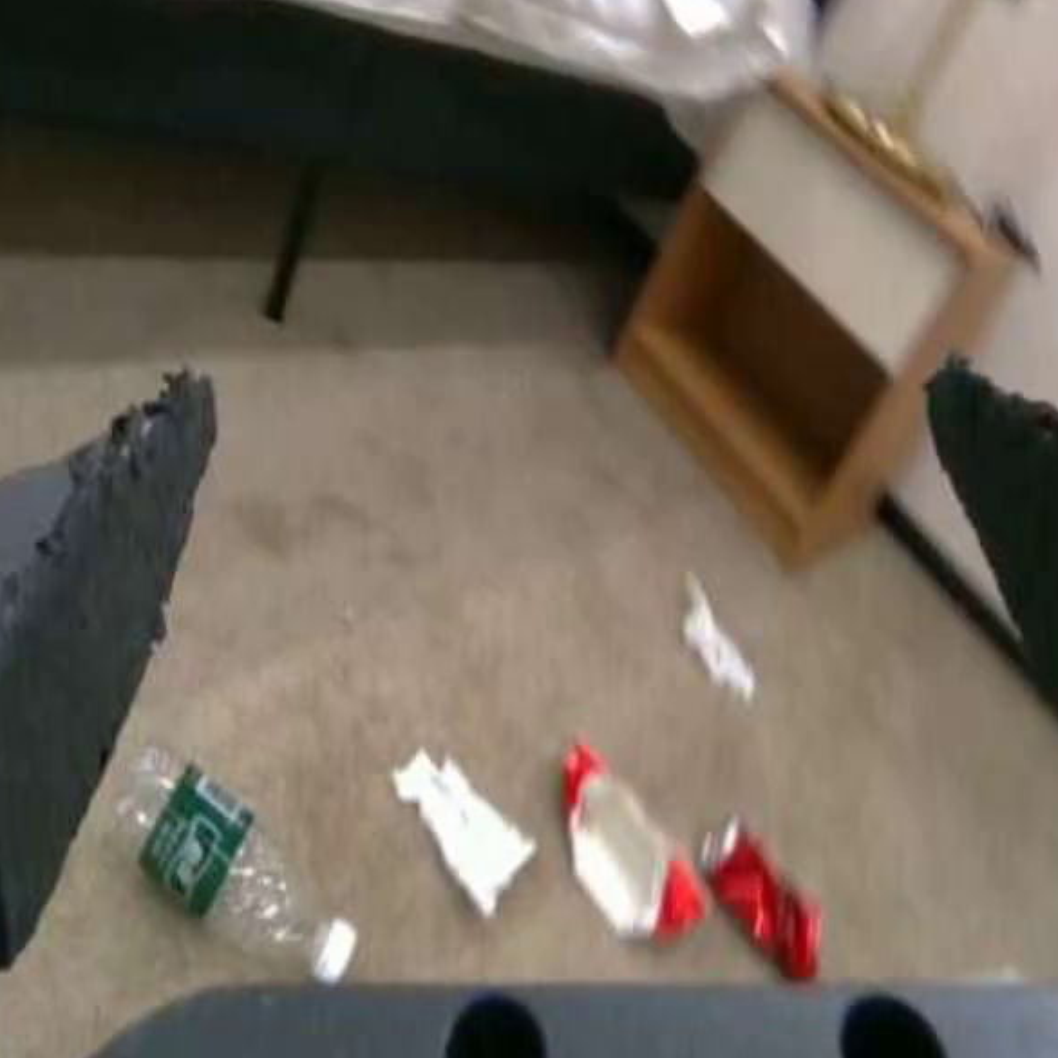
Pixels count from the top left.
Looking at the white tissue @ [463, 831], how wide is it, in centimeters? Close to 5.8 centimeters.
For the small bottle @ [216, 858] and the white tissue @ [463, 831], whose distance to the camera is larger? It's the white tissue.
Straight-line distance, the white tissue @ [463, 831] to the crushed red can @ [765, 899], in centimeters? About 29.4 centimeters apart.
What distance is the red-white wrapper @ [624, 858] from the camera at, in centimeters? About 75.6 centimeters.
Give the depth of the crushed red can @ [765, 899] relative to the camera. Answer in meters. Maybe 0.800 meters.
